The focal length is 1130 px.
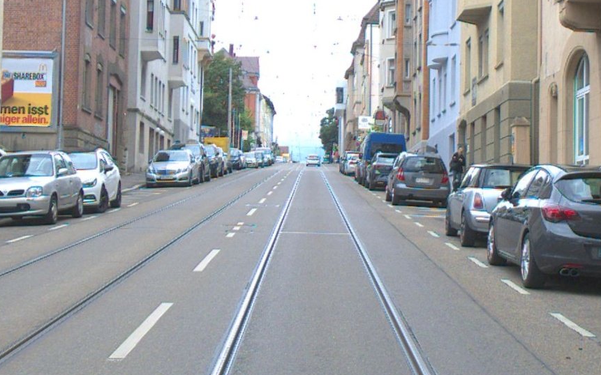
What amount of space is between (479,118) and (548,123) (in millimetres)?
11327

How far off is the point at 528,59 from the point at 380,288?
878 inches

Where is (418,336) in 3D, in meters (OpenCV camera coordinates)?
(1.01, 1.21, 9.65)

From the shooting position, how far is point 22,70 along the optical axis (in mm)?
43343

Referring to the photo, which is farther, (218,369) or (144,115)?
(144,115)

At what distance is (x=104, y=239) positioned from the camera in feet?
62.0

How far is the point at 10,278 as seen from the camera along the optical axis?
13.4 m

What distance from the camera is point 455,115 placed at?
4722 centimetres

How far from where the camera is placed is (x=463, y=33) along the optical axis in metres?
45.2

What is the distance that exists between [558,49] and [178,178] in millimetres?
21061

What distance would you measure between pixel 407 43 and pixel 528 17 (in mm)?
33736

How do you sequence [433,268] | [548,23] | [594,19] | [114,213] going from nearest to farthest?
[433,268], [594,19], [114,213], [548,23]

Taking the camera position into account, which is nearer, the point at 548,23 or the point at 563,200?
the point at 563,200

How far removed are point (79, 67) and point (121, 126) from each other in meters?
10.3

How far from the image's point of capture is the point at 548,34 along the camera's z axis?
28871 millimetres

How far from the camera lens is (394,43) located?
79.0 m

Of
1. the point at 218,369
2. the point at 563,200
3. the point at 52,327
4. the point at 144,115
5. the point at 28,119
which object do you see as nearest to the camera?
the point at 218,369

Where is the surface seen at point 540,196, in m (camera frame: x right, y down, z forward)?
(2.93, 0.11, 13.71)

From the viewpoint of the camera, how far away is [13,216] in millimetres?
21901

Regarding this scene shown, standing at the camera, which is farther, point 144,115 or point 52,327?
point 144,115

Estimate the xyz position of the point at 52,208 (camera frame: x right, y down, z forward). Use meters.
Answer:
(-4.89, 0.39, 22.40)

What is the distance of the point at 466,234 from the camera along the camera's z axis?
19400 millimetres

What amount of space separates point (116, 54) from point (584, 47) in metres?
30.0
